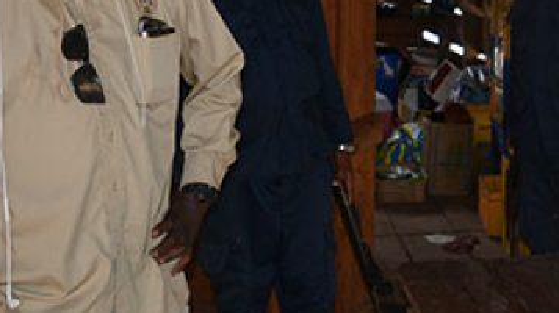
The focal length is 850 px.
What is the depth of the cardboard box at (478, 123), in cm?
719.9
